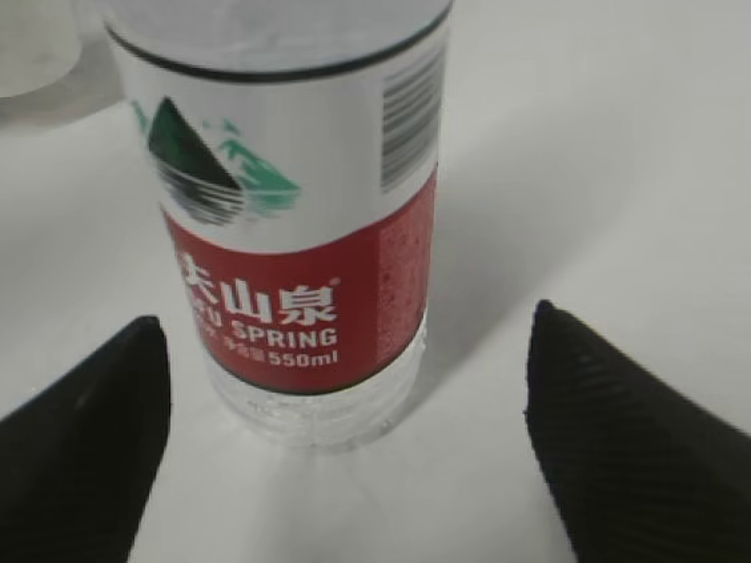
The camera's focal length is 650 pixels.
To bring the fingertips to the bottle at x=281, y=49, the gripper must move one centimetre to the left, six centimetres up and zero centimetres back.
